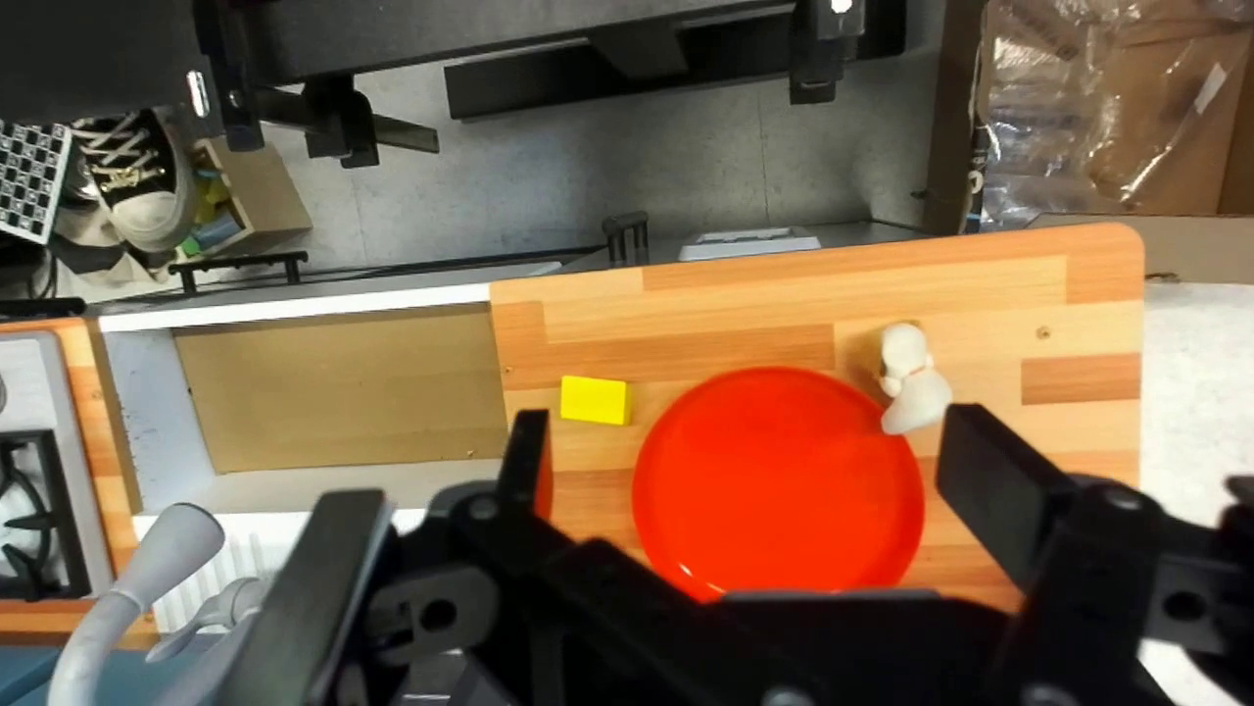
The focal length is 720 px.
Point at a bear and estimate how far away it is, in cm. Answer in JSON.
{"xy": [916, 393], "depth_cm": 42.5}
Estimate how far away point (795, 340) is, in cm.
46.3
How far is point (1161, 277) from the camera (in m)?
0.723
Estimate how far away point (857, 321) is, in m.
0.454
